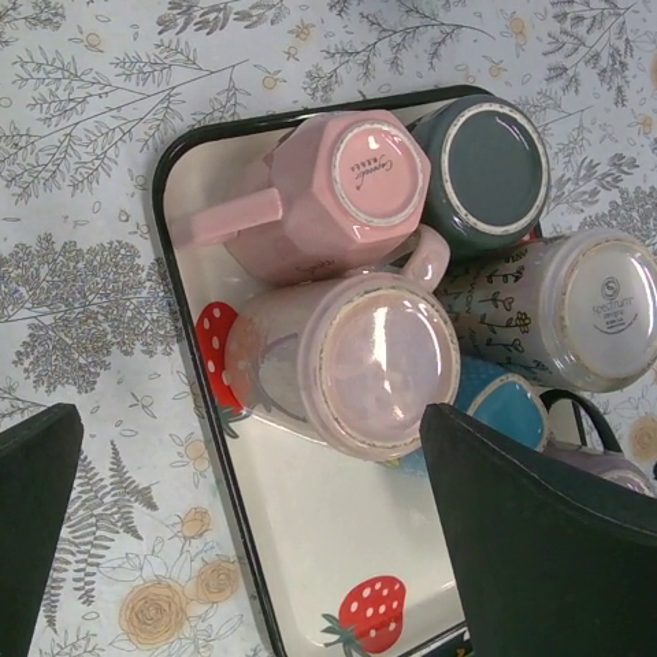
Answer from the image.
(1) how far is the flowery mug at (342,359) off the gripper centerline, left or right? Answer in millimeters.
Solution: right 36 millimeters
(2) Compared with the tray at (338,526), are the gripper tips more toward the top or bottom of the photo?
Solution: top
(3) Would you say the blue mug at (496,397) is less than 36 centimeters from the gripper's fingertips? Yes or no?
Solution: yes
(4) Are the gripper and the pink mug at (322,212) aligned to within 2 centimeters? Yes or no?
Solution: no
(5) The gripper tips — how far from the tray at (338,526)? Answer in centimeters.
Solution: 25.9 centimeters
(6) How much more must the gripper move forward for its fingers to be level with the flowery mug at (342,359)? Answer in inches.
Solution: 2.9 inches
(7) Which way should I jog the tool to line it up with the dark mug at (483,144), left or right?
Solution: right
